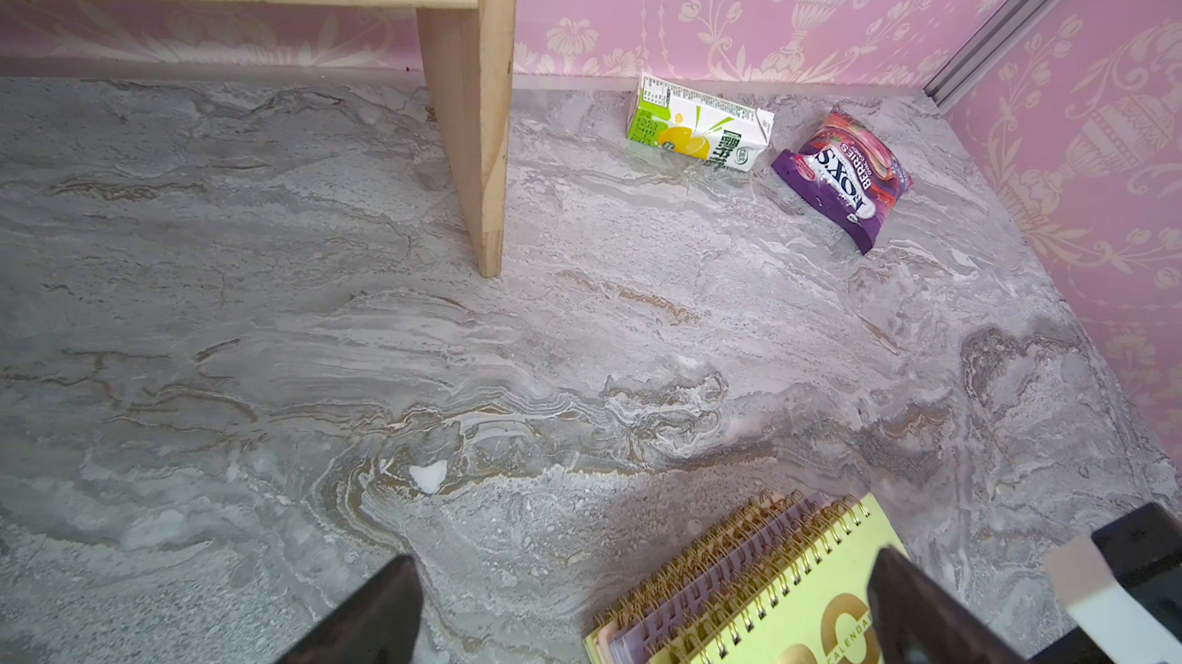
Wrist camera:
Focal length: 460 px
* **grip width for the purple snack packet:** 114 mm.
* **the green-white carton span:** 133 mm.
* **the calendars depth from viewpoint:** 209 mm.
